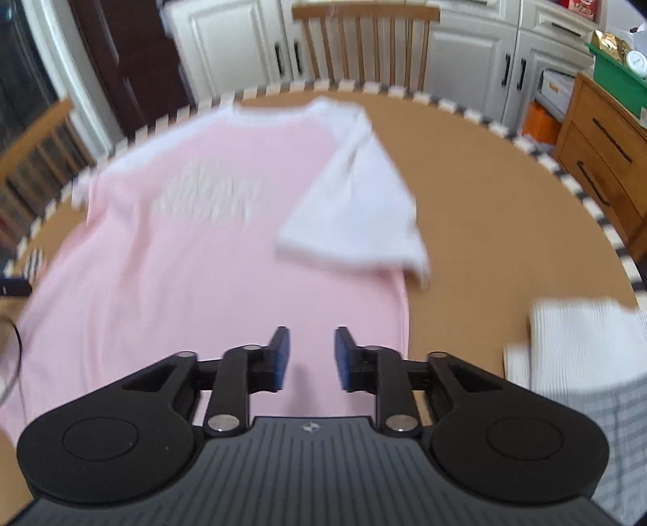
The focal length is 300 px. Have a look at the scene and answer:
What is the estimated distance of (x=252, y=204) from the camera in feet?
0.923

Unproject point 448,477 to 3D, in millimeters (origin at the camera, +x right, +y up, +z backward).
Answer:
(24, -37, -41)

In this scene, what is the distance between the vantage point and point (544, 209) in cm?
25.4

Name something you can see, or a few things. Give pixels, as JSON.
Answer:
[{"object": "white ribbed cloth", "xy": [582, 348]}, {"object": "wooden dresser", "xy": [603, 138]}]

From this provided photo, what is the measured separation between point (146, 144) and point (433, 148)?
426 millimetres

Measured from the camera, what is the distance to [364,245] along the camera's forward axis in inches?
9.37

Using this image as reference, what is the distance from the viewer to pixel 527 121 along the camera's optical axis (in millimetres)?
794

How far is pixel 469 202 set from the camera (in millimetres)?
276

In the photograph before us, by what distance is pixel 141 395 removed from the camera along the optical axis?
0.201 ft

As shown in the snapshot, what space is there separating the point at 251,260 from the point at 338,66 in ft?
2.948

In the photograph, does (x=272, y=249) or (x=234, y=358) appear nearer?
(x=234, y=358)

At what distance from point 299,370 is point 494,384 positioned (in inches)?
5.49

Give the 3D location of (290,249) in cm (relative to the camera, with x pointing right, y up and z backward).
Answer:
(-1.9, 1.7, -24.6)

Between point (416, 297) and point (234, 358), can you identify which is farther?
point (416, 297)

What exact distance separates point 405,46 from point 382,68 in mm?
118

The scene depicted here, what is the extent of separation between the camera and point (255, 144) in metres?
0.344

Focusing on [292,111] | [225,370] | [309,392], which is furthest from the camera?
[292,111]

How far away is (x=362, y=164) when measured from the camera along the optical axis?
0.967ft
